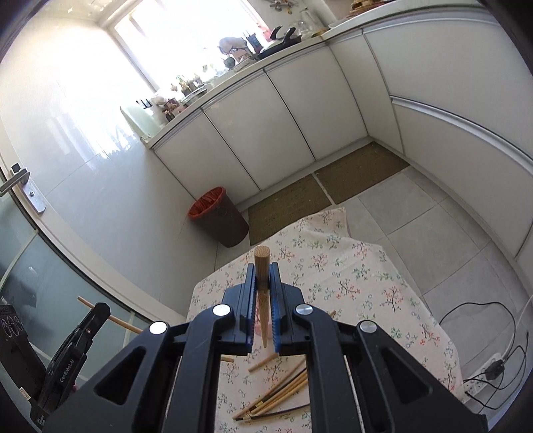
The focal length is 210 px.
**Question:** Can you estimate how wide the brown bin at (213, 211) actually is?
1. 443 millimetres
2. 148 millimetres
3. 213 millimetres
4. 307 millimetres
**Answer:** 3.

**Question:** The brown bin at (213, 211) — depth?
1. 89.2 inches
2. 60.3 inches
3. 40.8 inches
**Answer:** 3.

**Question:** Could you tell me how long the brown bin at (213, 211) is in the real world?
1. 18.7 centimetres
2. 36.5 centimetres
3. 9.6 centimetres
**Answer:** 2.

